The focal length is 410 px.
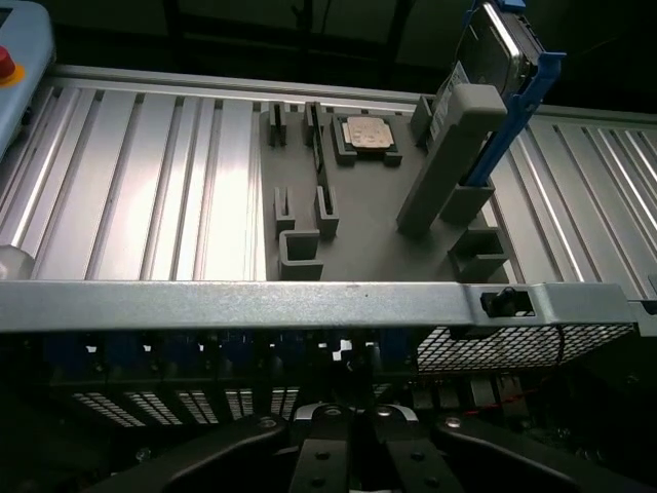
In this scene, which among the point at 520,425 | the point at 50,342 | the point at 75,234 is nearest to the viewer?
the point at 50,342

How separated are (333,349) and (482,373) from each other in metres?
0.135

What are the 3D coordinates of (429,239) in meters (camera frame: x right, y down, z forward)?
(0.092, -0.011, 0.367)

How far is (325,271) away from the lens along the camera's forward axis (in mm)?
334

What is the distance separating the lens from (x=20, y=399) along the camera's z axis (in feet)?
0.470

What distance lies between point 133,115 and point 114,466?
339 millimetres

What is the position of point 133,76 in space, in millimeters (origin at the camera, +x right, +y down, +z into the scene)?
(-219, -199, 454)

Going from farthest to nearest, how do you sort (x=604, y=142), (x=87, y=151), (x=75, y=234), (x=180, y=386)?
(x=604, y=142), (x=87, y=151), (x=75, y=234), (x=180, y=386)

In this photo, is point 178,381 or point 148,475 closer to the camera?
point 148,475

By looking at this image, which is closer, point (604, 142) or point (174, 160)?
point (174, 160)

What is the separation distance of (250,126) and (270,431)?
0.386 m

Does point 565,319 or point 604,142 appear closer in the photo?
point 565,319

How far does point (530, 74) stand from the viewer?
0.921 ft

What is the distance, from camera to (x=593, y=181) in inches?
17.90

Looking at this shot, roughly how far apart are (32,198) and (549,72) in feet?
1.365

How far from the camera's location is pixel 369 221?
0.368 meters

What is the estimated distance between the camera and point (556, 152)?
47.6cm

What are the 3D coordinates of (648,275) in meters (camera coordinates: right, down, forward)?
(0.310, 0.023, 0.386)

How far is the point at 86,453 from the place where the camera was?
19.8 centimetres

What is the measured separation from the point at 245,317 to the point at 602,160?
1.712 ft

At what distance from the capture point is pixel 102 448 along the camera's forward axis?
21.6cm

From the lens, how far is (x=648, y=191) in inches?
18.14

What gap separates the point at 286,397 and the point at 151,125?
0.339 metres
